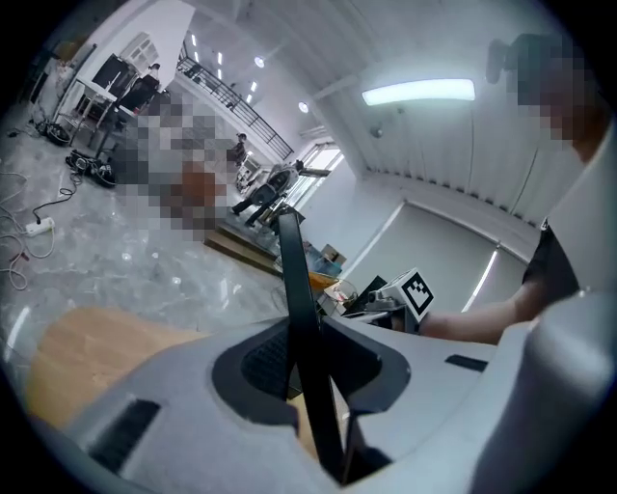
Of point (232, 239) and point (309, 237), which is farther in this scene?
point (309, 237)

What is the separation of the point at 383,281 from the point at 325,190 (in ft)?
10.34

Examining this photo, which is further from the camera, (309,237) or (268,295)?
(309,237)

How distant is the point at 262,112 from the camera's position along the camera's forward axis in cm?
546.8

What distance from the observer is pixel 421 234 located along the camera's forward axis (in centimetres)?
198.4

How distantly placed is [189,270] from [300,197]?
14.651 feet

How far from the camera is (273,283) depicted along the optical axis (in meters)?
2.16

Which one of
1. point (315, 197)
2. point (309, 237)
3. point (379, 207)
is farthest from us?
point (315, 197)

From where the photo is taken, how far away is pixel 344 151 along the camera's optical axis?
8.481 feet

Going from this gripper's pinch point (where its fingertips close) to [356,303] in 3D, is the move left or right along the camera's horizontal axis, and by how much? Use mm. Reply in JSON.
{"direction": "right", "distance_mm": 483}

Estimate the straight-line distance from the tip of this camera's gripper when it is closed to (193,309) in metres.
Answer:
1.19

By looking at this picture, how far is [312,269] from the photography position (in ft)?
7.00

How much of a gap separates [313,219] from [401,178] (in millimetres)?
2130

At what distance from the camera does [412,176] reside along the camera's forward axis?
2.14 meters

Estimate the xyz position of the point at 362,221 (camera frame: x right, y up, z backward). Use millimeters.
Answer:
(1040, 430, -2628)

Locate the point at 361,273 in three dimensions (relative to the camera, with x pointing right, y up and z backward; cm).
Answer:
(93.5, -51.0, -239.7)

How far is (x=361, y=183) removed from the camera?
3057mm

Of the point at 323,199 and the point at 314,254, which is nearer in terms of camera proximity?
the point at 314,254

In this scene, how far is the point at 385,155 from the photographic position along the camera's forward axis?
2.23 metres

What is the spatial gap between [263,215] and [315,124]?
6.09m

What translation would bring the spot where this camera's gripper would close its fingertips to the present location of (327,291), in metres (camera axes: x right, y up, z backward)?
(0.283, -0.632, -1.900)

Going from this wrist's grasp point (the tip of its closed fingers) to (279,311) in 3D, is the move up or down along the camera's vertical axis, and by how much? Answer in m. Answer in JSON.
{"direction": "down", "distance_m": 0.753}

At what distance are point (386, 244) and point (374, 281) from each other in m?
1.27

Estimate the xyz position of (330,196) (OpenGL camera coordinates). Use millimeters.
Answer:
(593, 1223, -3582)

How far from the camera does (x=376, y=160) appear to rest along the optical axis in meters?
2.52

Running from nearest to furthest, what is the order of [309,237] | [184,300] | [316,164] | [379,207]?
[184,300] < [379,207] < [309,237] < [316,164]

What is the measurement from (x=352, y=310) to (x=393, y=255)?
4.444 feet
